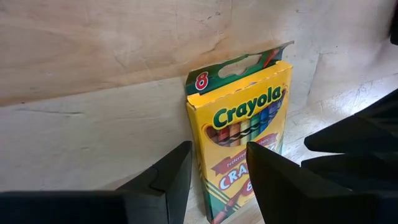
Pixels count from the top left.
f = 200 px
how much to move the arm left or right and up or down so it lines up with the box near column 242, row 124
[cm] right by 1.3 cm, up by 1.1 cm
What advance is still needed to bring the fingertips level with the box near column 242, row 124? [cm] approx. 0.8 cm
